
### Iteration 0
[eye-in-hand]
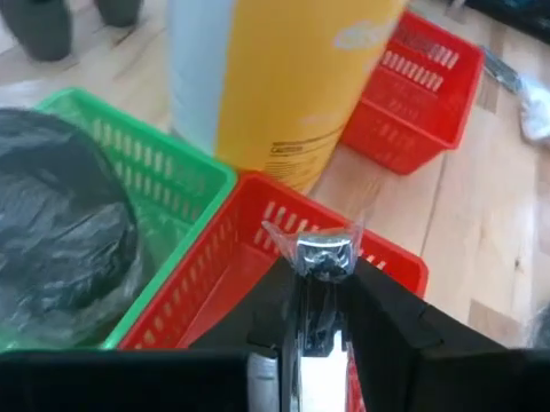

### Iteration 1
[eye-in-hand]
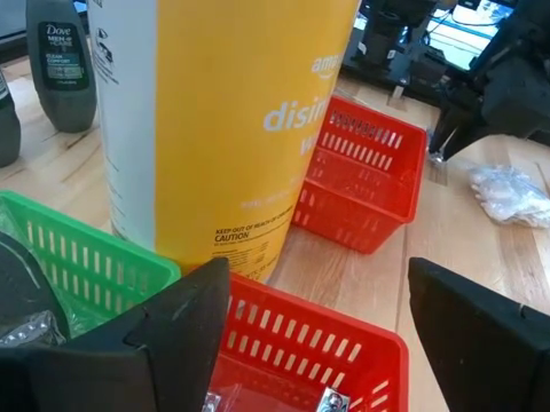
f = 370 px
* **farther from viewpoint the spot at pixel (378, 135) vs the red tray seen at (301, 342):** spot at pixel (378, 135)
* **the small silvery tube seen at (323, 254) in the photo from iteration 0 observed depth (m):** 0.100
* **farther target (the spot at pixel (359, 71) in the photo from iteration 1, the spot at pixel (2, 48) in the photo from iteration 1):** spot at pixel (359, 71) in the photo from iteration 1
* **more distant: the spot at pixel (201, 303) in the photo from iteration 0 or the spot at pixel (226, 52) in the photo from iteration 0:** spot at pixel (201, 303) in the photo from iteration 0
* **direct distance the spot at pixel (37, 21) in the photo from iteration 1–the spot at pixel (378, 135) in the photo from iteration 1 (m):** 0.308
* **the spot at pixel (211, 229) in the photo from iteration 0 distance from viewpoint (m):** 0.189
